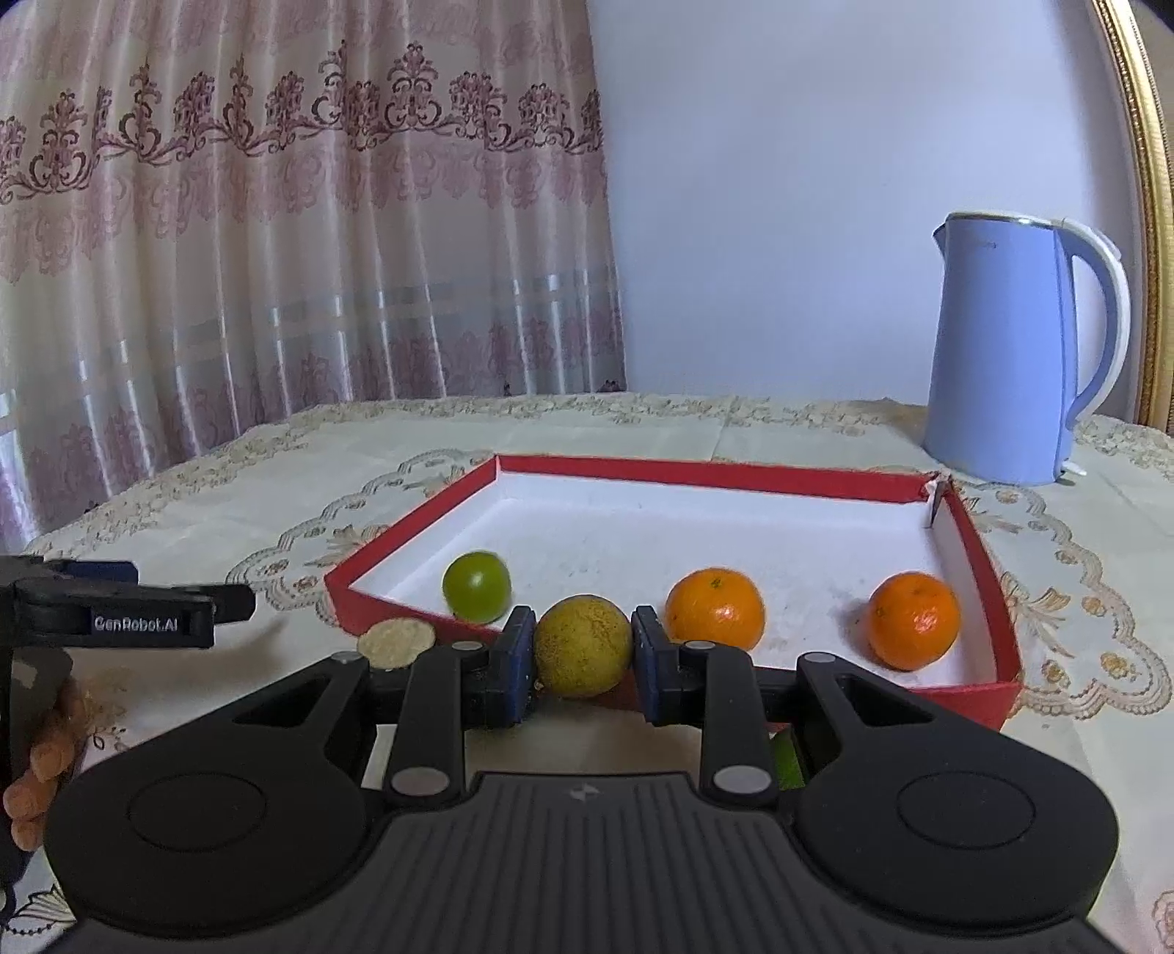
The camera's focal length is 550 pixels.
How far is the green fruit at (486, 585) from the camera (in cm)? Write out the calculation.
Real size ~ 3.4 cm
Opposite edges: (444, 599), (510, 578)
Size in pixels = sqrt((510 - 444)**2 + (599 - 578)**2) = 69 px
Distance = focal length * real size / size in pixels = 550 * 3.4 / 69 = 27.1 cm
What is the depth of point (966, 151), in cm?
66.3
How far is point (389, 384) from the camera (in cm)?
108.3
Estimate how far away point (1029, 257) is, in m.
0.298
